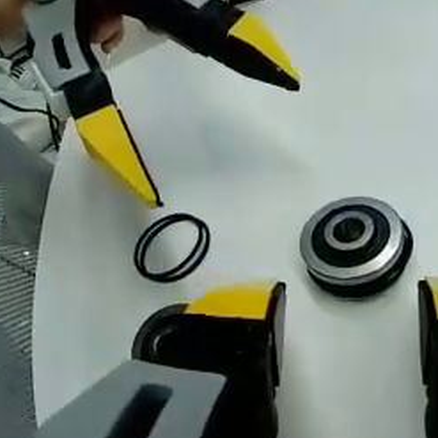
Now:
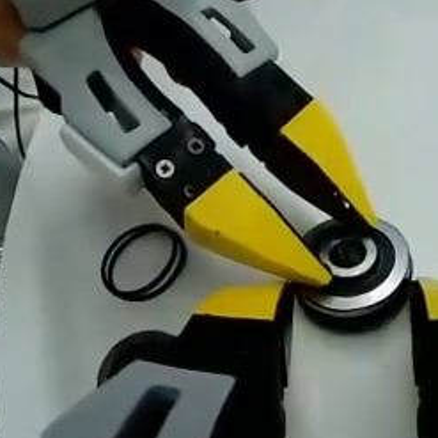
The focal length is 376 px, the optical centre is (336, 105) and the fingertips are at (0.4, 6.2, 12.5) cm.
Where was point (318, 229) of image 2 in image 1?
[324, 211]
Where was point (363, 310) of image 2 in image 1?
[363, 278]
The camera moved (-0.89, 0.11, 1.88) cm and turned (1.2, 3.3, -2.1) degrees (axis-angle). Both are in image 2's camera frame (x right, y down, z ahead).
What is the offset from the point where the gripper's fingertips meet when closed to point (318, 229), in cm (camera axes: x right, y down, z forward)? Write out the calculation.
Match in image 1: (324, 211)
Lens distortion: small
With the camera's turn undone = (324, 211) rotated by (-1.2, -3.3, 2.1) degrees = (298, 219)
Disparity in x = 298 - 318 = -20 px
Pixels from centre = 298 - 336 = -38 px
Depth = (focal length * move right - pixels from centre * move ahead) / disparity = (376 * (-0.89) - (-38) * 1.88) / (-20) = (-334.64 - (-71.44)) / (-20) = -263.2 / (-20) = 13.2 cm
Right of the camera ≈ -0.7 cm
Down from the camera ≈ 4.5 cm
From the fingertips = (right, down, depth) - fingertips = (-0.7, 4.5, 13.2) - (0.4, 6.2, 12.5) = (-1.1, -1.7, 0.7) cm
Between the fingers? maybe
